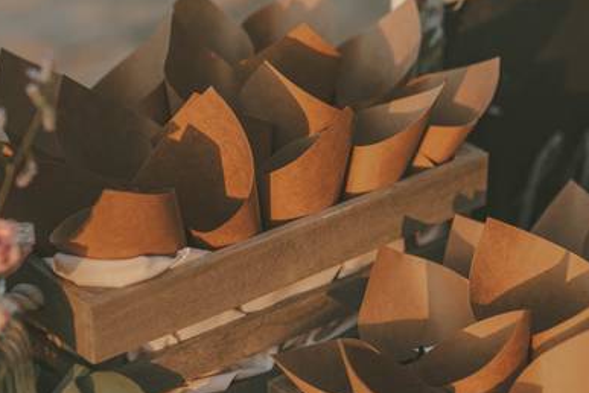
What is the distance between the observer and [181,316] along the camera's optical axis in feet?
3.31

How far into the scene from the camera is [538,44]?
130 centimetres

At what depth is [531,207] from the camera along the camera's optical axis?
134 cm

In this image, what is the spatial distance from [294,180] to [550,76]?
37cm

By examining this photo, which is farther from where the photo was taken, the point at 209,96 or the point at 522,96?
the point at 522,96

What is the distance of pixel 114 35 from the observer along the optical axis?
3283 millimetres

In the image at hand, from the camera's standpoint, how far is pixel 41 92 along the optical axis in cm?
86

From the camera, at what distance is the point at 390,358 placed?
3.14ft

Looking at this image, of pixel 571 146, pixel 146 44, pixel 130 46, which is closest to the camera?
pixel 146 44

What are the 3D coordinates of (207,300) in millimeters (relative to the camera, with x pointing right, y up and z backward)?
(-55, -67, -1019)

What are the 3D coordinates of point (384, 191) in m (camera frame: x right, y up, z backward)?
(0.06, 0.00, -1.08)

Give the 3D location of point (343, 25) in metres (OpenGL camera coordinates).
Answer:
(0.10, 0.34, -3.19)

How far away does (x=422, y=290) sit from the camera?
3.19 ft

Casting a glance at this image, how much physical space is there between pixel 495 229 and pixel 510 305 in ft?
0.16

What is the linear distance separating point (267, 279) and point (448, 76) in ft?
0.70

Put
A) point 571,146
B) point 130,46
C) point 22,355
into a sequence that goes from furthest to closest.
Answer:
point 130,46 → point 571,146 → point 22,355

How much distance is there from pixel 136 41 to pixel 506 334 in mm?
2412

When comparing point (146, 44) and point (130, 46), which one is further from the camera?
point (130, 46)

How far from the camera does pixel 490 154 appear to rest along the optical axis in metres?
1.32

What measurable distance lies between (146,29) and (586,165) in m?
2.00

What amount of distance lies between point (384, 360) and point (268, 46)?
0.33 meters

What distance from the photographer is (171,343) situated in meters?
1.03
